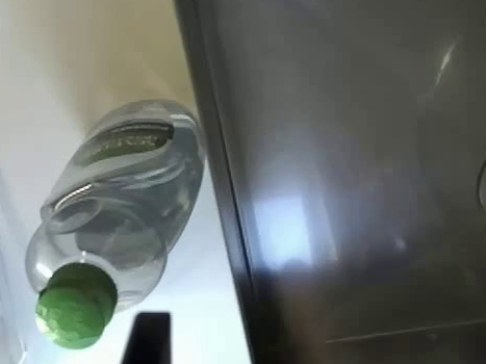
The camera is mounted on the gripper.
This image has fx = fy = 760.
1. The bottle — depth?
a: 63.9cm b: 34.9cm
b
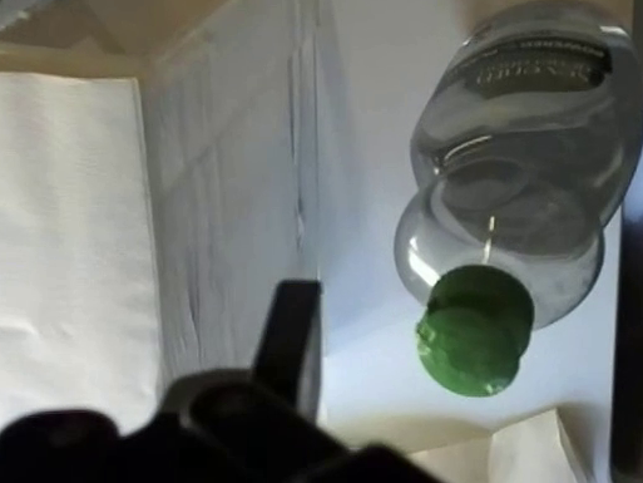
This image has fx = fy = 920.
2. The bottle — depth?
a: 30.9cm b: 56.6cm c: 16.9cm d: 103.6cm
a
